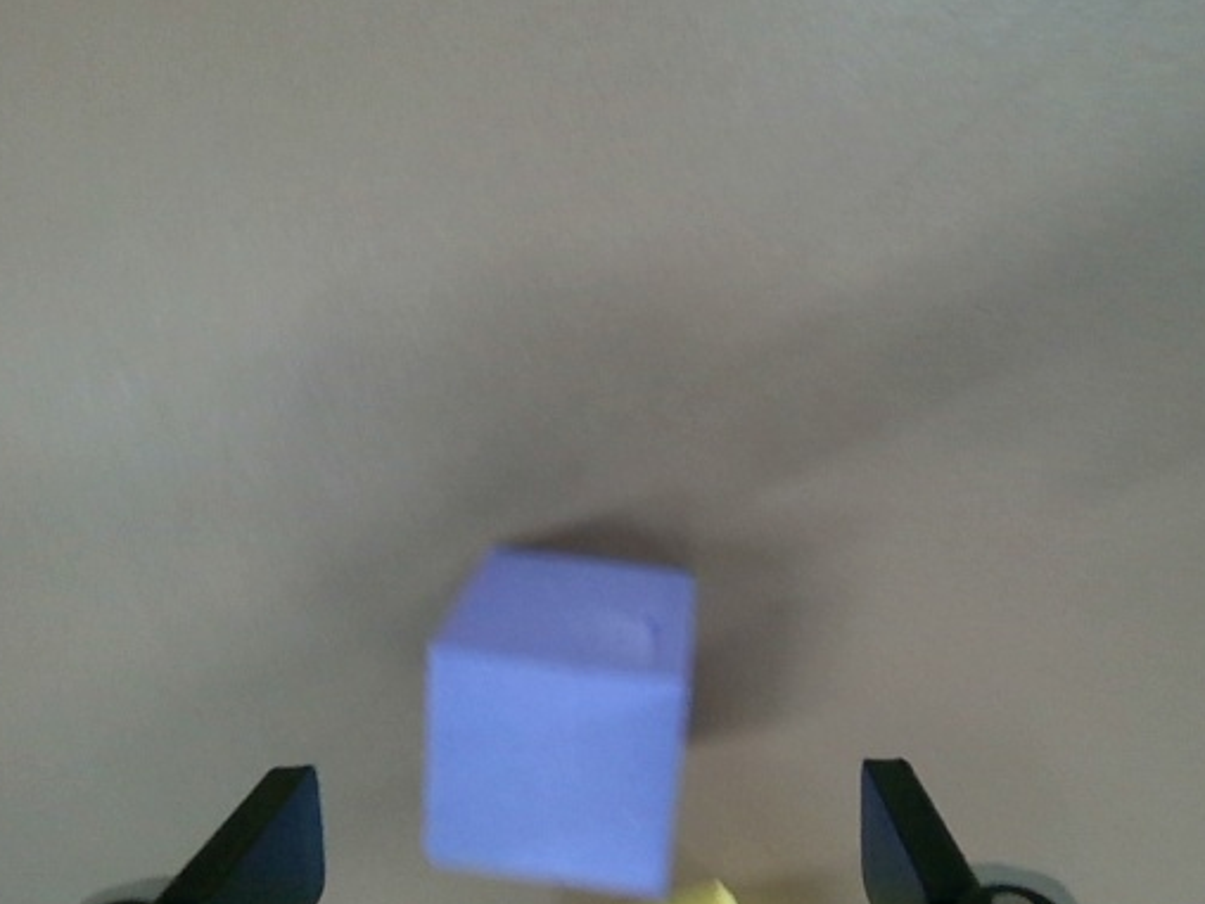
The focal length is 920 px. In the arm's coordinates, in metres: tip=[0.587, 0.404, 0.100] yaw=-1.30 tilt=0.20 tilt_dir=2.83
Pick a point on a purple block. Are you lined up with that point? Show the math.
Purple block: pixel (560, 653)
Spot straight below the gripper: (646, 570)
Gap right in the picture ≈ -0.016 m
Gap up in the picture ≈ -0.004 m
Picture right, in the arm's axes = (cos(yaw), sin(yaw)) = (cos(-1.30), sin(-1.30)) = (0.267, -0.964)
Picture up, in the arm's axes = (-sin(yaw), cos(yaw)) = (0.964, 0.267)
Move = gap right × picture right + gap up × picture up = -0.016 × (0.267, -0.964) + (-0.004) × (0.964, 0.267) = (-0.008, 0.014) m
Target = tip + move = (0.587, 0.404) + (-0.008, 0.014) = (0.579, 0.418) m
Length of the move = √((-0.008)² + 0.014²) = 0.016 m
Lined up (within 0.02 m)? 0.016 < 0.02, so yes
